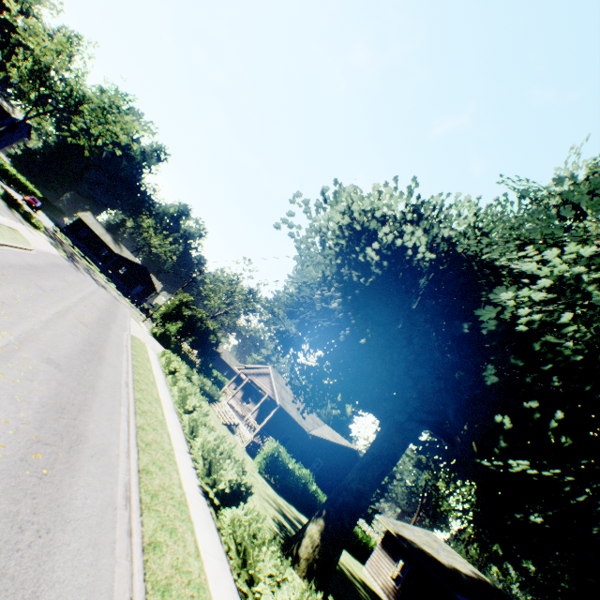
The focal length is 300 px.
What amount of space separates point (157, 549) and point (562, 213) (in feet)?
41.5

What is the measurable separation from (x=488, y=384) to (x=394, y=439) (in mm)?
5933

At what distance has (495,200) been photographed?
13289 millimetres

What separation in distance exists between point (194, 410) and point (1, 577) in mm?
13533

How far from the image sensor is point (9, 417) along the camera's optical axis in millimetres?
6102

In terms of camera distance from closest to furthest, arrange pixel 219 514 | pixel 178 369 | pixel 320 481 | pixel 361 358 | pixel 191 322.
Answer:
pixel 219 514, pixel 361 358, pixel 178 369, pixel 320 481, pixel 191 322

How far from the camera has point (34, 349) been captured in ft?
30.8

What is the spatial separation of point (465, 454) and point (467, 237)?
8.78 metres

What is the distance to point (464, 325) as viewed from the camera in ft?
32.9

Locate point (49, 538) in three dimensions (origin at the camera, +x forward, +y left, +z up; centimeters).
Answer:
(466, 390, -371)

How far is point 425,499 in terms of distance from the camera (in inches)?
2061

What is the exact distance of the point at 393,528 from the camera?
2334 centimetres

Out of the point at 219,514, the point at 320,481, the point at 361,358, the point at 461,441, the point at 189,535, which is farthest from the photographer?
the point at 320,481

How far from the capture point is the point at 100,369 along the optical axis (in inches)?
502

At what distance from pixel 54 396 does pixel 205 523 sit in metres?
5.61

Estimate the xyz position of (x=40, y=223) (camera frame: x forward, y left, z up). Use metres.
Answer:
(32.97, 28.49, 8.40)

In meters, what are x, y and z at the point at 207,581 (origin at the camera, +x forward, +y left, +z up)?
(6.71, 2.07, -6.30)

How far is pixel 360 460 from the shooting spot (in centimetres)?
1404

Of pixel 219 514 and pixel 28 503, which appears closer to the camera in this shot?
pixel 28 503

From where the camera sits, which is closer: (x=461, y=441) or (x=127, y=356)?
(x=461, y=441)

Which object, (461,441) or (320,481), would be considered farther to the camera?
(320,481)

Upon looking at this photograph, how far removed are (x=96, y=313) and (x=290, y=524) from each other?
61.7 feet

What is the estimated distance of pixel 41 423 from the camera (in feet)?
22.2
